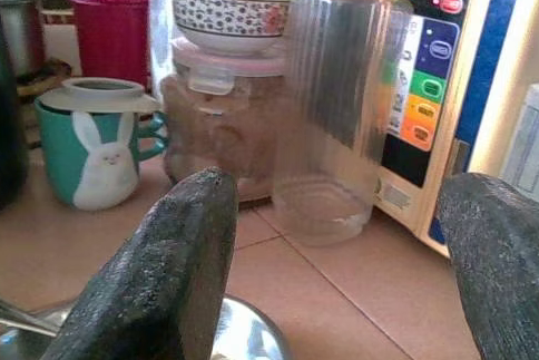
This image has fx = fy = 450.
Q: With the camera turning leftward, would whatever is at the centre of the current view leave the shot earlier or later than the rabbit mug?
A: Earlier
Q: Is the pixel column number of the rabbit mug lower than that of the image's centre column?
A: Yes
